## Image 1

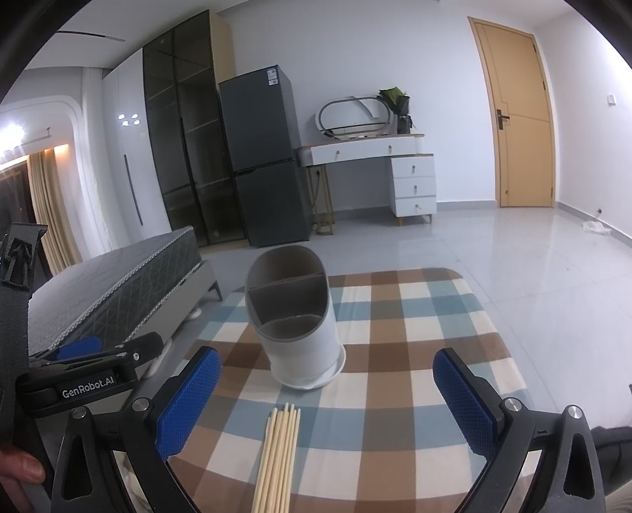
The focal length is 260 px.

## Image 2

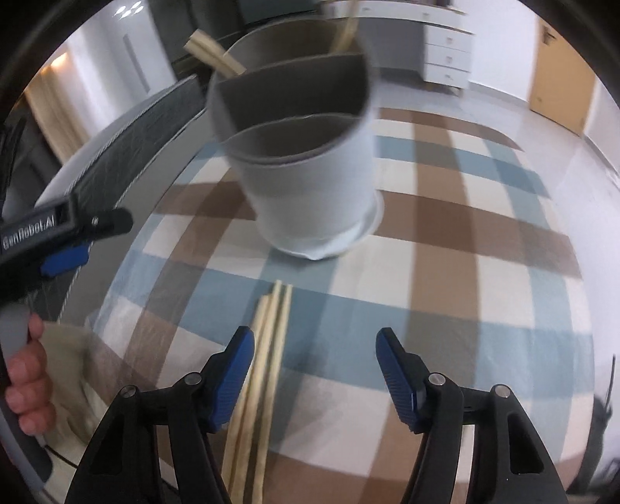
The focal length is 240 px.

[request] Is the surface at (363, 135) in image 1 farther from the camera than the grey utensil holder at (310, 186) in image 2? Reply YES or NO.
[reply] YES.
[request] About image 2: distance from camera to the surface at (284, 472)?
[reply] 0.4 feet.
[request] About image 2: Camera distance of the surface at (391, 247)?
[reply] 0.7 feet.
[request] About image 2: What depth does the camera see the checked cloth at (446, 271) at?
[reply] 0.6 feet.
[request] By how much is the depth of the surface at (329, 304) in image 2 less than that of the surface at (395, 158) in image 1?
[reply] 5.0 feet.
